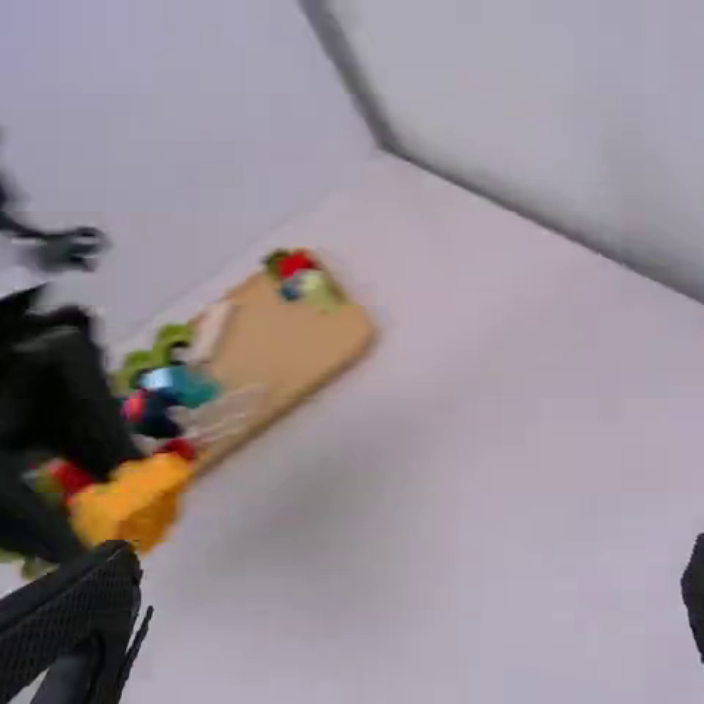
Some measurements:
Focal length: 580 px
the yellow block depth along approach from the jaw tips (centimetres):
9
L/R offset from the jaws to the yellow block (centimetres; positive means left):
10
